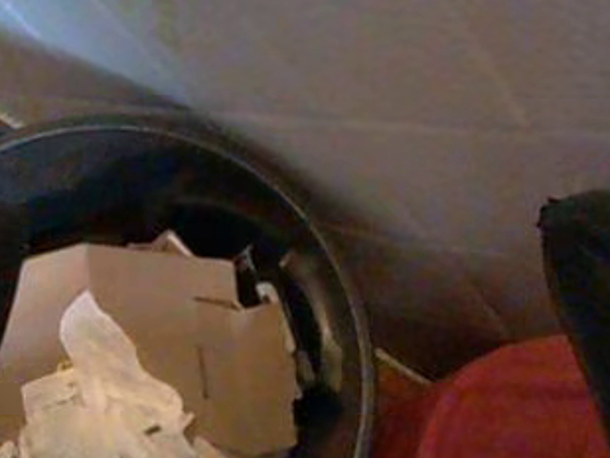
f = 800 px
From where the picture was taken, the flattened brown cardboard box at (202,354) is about 20.5 inches away.
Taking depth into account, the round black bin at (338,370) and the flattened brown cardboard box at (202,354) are 4.1 inches apart.
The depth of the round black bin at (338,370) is 18.1 inches.
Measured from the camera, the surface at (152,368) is 20.9 inches away.
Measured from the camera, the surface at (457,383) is 15.8 inches away.
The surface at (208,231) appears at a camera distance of 20.4 inches.
